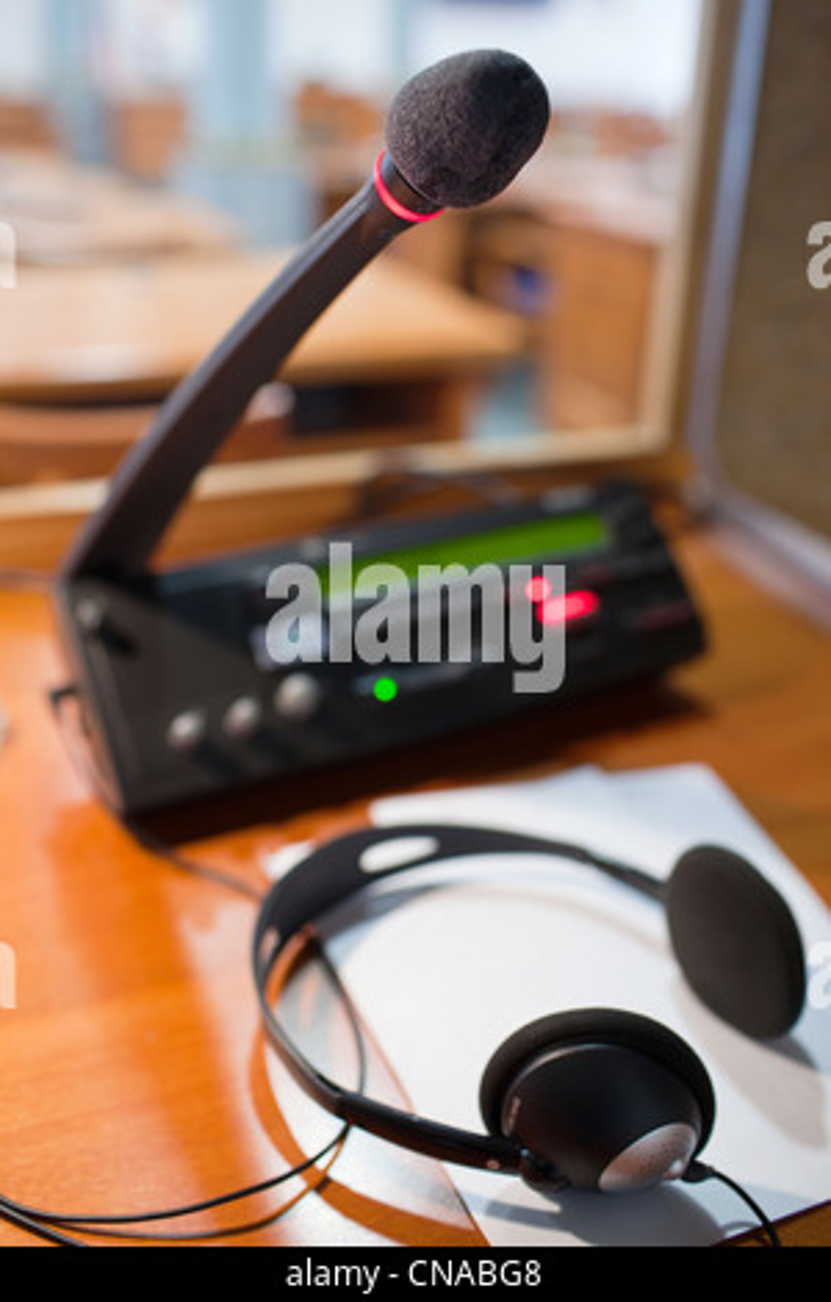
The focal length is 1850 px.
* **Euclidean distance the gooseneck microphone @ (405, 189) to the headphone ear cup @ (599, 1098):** 10 in
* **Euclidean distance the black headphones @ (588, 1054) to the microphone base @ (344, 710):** 9 in
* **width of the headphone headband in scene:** 5 in
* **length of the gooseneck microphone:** 8 in
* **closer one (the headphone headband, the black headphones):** the black headphones
